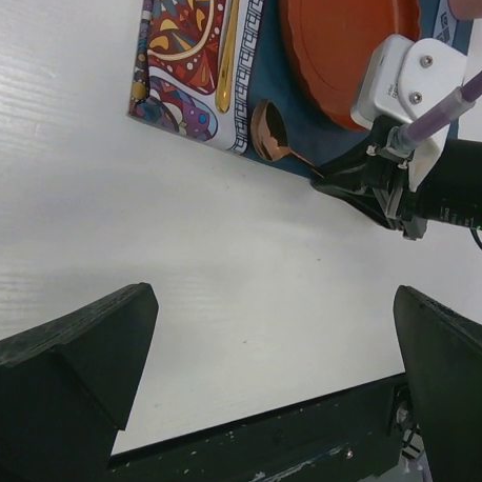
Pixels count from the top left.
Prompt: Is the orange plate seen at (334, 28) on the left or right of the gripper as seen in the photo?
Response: Confirmed: right.

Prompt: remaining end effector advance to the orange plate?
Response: 11.0 in from the fingertips.

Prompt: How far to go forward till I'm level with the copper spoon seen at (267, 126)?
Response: The copper spoon seen at (267, 126): 7.0 in.

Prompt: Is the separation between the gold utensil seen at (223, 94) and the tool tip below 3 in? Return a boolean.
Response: false

